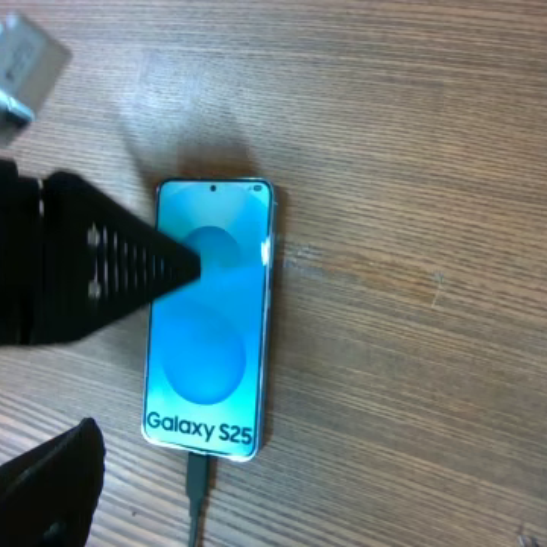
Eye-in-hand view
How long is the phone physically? The true length of the phone, not its pixel size, is 14.1 centimeters.
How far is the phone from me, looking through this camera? The phone is at a depth of 25.8 centimeters.
